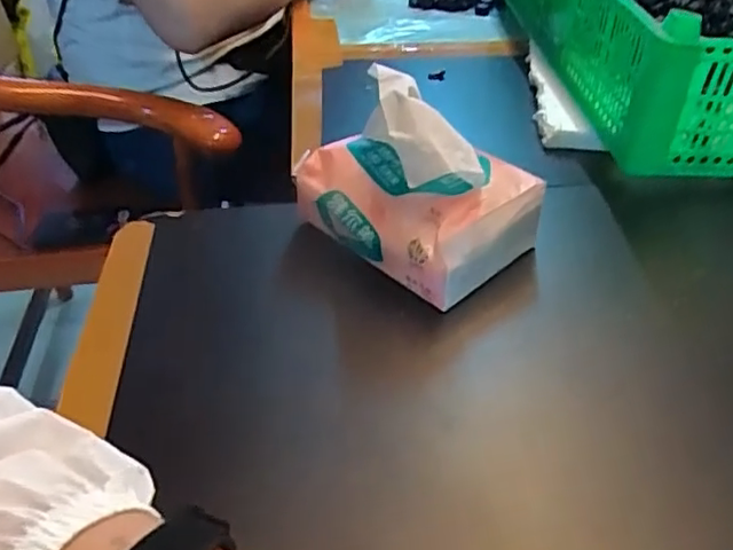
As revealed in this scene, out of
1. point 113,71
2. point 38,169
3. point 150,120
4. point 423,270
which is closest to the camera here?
point 423,270

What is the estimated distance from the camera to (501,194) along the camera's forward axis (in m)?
0.40

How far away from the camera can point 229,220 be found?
0.49 meters

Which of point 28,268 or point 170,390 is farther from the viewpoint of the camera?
point 28,268

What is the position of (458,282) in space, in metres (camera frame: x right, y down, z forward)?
(0.054, 0.004, 0.391)

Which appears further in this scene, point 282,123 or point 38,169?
point 38,169

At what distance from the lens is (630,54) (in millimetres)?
487

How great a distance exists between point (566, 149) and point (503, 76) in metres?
0.16

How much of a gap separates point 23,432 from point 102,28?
27.21 inches

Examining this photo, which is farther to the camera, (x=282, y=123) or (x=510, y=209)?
(x=282, y=123)

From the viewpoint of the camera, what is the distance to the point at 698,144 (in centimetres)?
48.0

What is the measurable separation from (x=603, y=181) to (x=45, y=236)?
77.3 cm

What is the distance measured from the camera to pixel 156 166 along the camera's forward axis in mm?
1040

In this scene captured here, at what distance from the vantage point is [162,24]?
0.74m

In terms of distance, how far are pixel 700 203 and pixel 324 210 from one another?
288 millimetres

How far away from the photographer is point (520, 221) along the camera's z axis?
0.42m

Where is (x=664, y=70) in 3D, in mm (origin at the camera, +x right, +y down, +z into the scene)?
(200, -137, 441)

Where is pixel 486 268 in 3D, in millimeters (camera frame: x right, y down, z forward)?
(74, -4, 409)

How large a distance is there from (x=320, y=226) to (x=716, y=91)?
288 millimetres

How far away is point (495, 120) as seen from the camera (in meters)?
0.70

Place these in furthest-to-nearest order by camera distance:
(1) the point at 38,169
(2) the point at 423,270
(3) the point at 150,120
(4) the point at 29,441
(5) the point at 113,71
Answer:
(1) the point at 38,169 → (5) the point at 113,71 → (3) the point at 150,120 → (2) the point at 423,270 → (4) the point at 29,441

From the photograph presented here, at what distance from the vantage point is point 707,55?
1.409 ft

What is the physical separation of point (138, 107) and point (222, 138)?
0.324 ft
